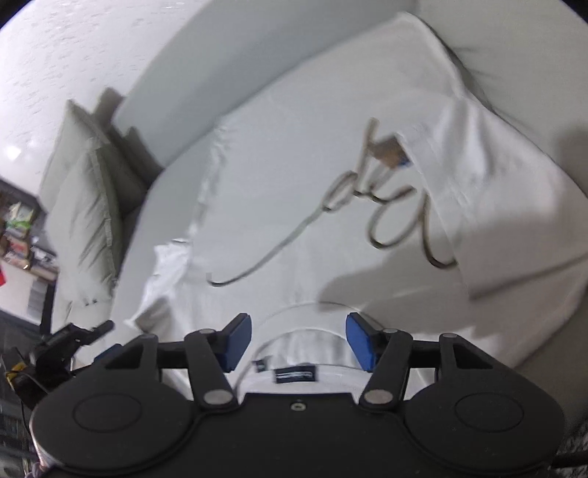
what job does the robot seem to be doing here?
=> folding a white T-shirt
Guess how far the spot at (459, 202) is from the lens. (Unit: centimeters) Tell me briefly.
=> About 17.5cm.
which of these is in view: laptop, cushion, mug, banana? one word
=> cushion
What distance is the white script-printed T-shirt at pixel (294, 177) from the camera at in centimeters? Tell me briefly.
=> Maybe 31.3cm.
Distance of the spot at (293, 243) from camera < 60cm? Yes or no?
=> Yes
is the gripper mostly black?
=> yes, with blue parts
